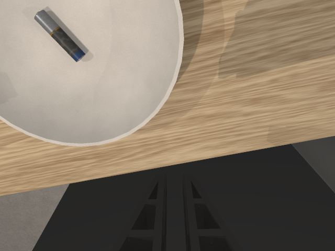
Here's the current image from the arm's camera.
> What's the camera depth reading for point (250, 146)? Measure in centimetres.
~25.3 cm
> Which would the camera see as farther away: the bowl at (93, 84) or point (170, 77)?
the bowl at (93, 84)
> What's nearer the camera in this picture, point (35, 246) or point (254, 35)?
point (254, 35)
